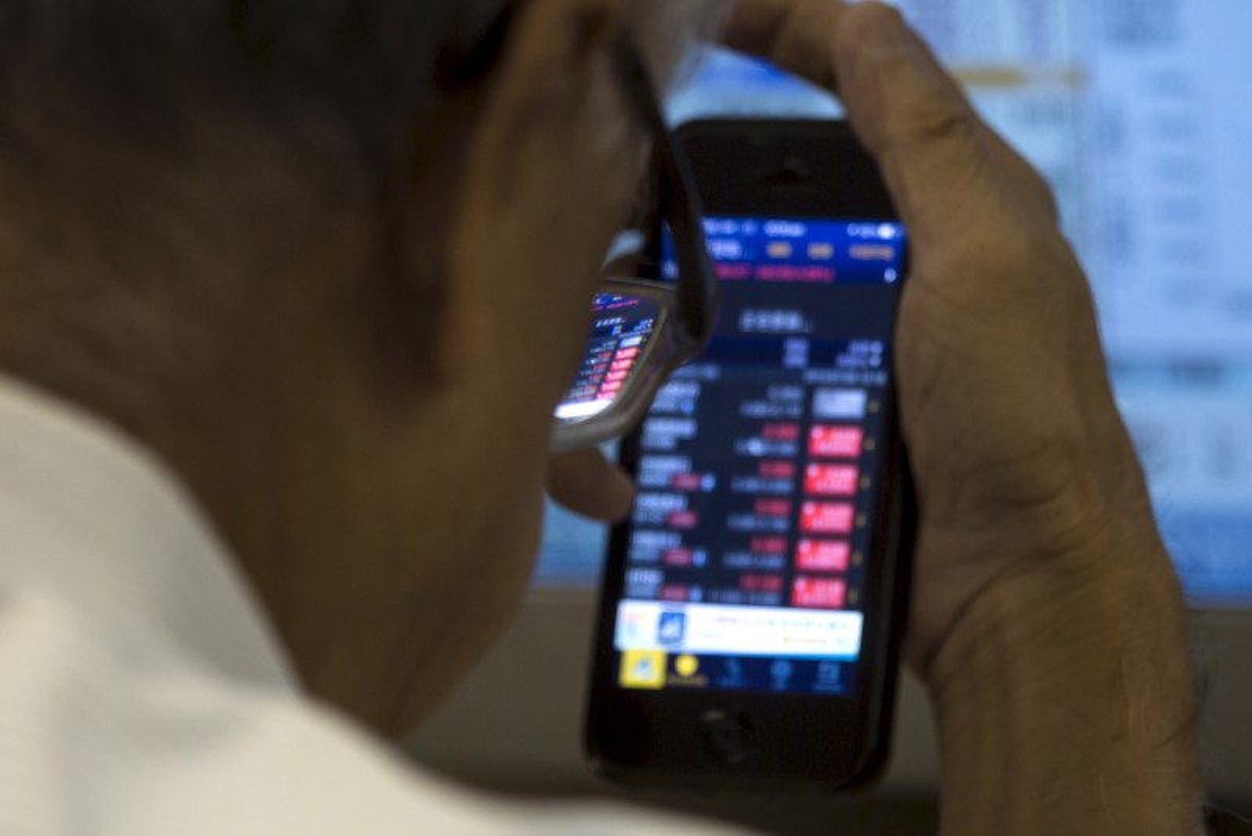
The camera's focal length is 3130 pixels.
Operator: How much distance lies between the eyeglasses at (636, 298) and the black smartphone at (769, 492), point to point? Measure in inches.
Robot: 3.7
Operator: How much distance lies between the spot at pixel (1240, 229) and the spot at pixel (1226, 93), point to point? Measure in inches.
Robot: 1.1
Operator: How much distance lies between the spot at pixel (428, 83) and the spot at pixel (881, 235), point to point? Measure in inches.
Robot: 8.7
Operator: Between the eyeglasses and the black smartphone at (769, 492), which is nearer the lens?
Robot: eyeglasses
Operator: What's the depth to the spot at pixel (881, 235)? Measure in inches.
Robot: 23.2
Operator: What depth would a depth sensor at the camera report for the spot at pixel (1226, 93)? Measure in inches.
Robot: 25.2
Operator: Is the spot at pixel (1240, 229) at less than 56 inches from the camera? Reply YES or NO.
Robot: YES
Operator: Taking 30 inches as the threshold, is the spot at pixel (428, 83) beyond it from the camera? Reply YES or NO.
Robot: NO
